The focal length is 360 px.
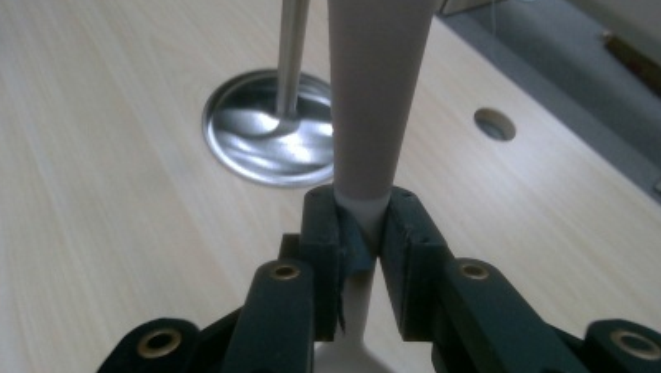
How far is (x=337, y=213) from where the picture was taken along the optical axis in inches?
3.60

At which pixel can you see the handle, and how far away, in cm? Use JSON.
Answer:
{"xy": [377, 91], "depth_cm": 6.5}

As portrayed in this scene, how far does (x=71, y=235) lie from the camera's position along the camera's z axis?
246 mm

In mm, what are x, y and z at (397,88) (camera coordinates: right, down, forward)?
(12, -18, 64)

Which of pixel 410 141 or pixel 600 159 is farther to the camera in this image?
pixel 600 159

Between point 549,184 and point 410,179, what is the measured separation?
146 millimetres

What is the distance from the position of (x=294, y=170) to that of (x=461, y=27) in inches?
60.22

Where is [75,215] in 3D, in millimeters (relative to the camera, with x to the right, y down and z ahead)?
(-184, 21, 253)

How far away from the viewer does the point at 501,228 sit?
0.32 m

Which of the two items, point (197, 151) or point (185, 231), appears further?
point (197, 151)

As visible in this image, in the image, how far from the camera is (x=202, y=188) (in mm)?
283

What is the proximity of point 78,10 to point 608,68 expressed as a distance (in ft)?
6.42

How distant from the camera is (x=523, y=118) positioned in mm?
401

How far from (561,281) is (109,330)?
34.0cm

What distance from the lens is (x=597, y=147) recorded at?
1.30 meters

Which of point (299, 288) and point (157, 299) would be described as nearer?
point (299, 288)

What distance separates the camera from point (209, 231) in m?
0.27

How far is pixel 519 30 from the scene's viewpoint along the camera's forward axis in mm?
1621
